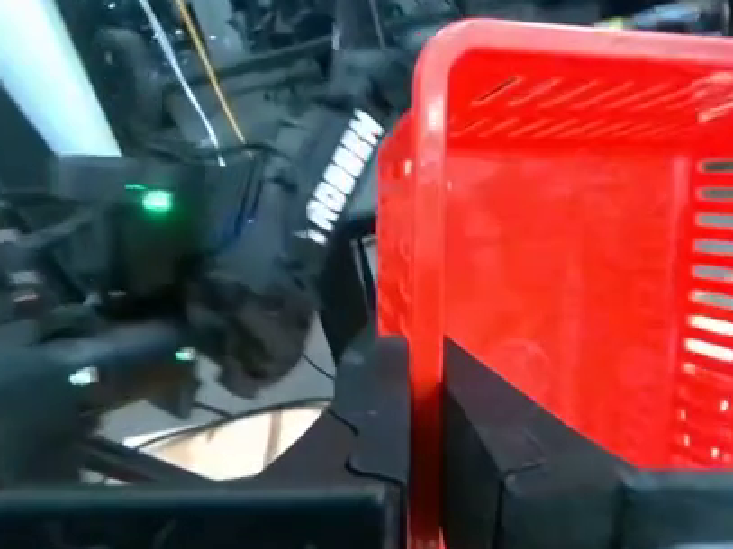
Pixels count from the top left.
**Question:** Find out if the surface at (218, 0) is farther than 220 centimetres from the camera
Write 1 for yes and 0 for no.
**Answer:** 1

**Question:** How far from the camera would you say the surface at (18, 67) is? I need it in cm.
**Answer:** Roughly 260.0 centimetres from the viewpoint.

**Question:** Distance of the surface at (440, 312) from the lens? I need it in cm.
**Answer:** The surface at (440, 312) sits about 9.0 centimetres away.

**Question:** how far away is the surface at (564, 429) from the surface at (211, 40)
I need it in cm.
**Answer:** That's roughly 365.6 centimetres.

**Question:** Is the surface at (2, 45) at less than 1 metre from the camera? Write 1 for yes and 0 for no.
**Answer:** 0

